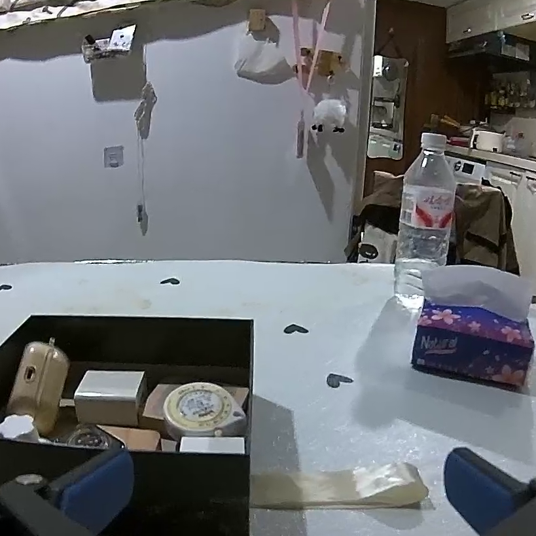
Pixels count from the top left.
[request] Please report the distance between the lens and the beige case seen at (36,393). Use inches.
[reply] 12 inches
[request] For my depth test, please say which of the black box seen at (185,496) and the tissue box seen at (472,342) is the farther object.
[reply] the tissue box
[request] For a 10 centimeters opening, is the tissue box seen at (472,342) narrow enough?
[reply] yes
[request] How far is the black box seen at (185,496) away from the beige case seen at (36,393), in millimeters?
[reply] 152 millimeters
